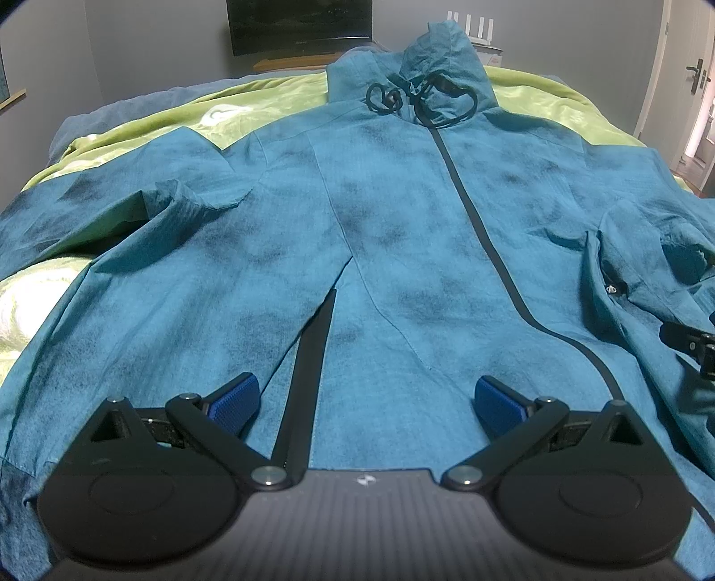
the surface at (129, 144) z distance from camera (metres) = 0.470
nearer of the teal jacket at (393, 250) and the bed at (549, 103) = teal jacket
the surface at (337, 309) observed depth (metres) = 0.241
the surface at (541, 180) camera range (metres) = 0.404
depth at the surface at (469, 257) (metres) = 0.322
range to the surface at (506, 37) (metres) = 1.392
